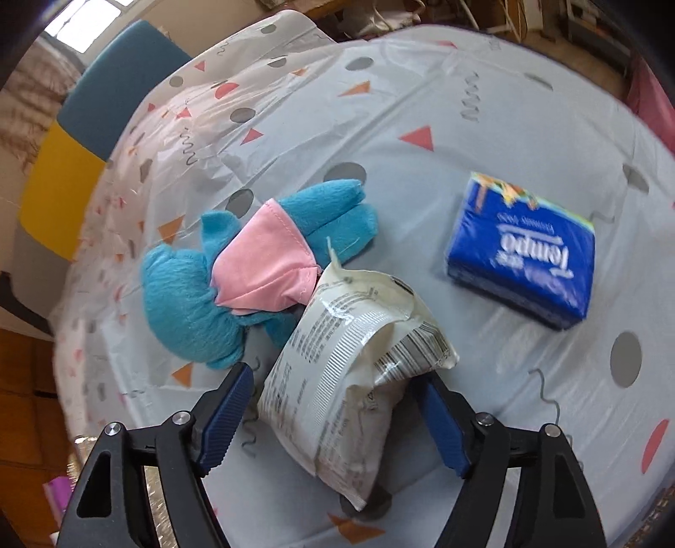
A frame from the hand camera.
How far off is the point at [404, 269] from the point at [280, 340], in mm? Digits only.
82
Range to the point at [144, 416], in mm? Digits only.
194
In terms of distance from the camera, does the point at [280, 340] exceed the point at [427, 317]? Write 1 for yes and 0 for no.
1
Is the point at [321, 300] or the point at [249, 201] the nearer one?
point at [321, 300]
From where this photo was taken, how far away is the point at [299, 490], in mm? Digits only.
127
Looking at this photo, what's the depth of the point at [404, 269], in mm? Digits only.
135
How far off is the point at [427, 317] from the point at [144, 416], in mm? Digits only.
277
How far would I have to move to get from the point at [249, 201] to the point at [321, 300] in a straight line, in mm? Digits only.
137
